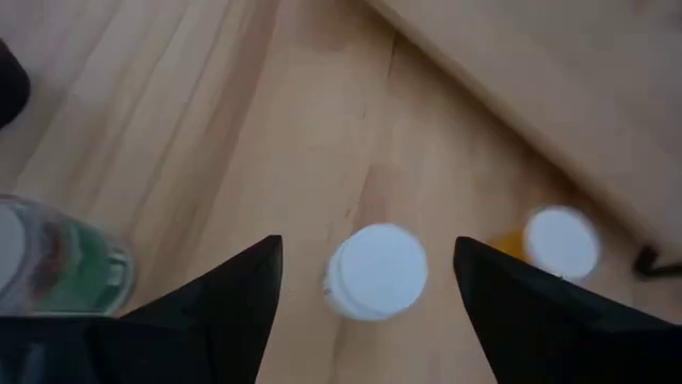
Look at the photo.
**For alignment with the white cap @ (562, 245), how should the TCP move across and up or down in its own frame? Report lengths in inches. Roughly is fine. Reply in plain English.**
Aligning the claw with the white cap @ (562, 245) in the tool frame takes 5 inches to the right and 2 inches down.

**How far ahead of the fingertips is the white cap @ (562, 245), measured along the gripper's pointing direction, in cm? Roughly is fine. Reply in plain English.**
The white cap @ (562, 245) lies ahead of the gripper tips, along the gripper axis, by 9 centimeters.

